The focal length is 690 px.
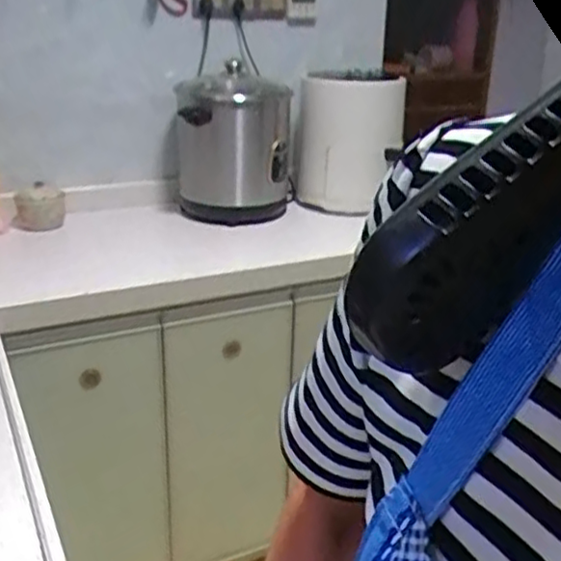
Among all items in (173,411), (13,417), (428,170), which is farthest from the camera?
(173,411)

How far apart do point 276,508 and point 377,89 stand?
1064 millimetres

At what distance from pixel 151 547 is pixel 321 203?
886 mm

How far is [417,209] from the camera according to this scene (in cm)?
20.7

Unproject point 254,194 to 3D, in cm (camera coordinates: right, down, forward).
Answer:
(-6.3, -21.2, 169.5)

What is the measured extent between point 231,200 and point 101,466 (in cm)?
68.2

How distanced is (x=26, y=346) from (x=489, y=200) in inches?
44.83

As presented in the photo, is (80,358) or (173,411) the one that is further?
(173,411)

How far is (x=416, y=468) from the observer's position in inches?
10.00

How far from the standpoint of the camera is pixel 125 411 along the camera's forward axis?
4.477 ft

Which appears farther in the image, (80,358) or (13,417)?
(80,358)

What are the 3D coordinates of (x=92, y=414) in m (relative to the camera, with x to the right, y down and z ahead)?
(-0.361, 0.256, 1.330)

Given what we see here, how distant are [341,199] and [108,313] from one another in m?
0.72

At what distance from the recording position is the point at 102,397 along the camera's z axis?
1330mm

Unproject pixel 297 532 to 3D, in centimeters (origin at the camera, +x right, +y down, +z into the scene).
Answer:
(1.0, 15.5, 42.6)

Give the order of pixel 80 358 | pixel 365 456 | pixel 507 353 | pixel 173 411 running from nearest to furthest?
pixel 507 353
pixel 365 456
pixel 80 358
pixel 173 411

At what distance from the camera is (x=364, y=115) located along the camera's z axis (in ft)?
5.80

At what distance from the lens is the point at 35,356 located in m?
1.23

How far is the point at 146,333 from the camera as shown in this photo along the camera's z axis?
1320mm

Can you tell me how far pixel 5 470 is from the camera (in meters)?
0.86

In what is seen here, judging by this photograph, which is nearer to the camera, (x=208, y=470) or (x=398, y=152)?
(x=208, y=470)

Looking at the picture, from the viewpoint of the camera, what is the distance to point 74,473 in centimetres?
135.5

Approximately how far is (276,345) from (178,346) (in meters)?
0.23
